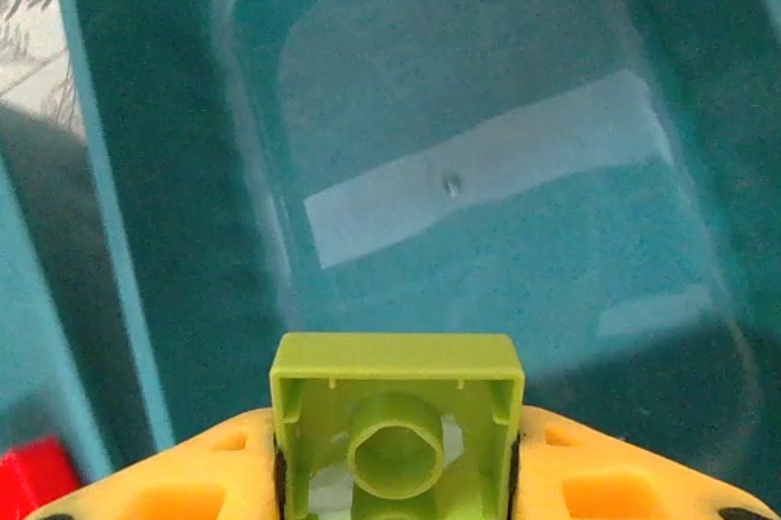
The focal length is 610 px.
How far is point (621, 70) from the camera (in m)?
0.18
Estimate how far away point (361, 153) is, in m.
0.20
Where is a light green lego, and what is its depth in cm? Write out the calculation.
Pixel: (403, 415)
Edge pixels: (284, 459), (511, 459)
Size in pixels = 511 − 284 = 227 px
Actual size ≈ 3.1 cm
Depth = focal length × actual size / size in pixels = 610 × 3.1 / 227 = 8.3 cm
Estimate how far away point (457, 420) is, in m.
0.08
